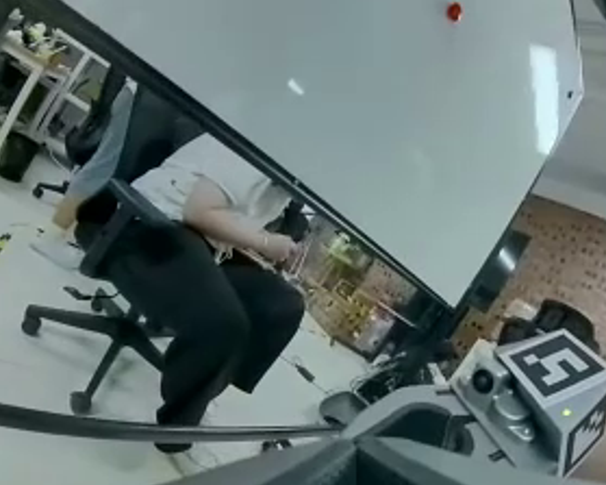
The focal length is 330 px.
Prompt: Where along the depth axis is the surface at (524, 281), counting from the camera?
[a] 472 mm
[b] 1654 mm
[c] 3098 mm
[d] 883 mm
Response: c

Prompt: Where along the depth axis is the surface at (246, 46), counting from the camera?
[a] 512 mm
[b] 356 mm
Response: b

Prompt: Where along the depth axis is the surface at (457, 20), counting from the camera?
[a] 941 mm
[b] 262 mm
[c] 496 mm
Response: c

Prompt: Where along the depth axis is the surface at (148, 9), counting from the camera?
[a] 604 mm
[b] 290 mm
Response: b

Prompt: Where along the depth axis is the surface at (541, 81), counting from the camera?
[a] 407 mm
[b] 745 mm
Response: b

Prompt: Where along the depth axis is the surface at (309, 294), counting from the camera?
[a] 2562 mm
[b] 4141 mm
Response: b

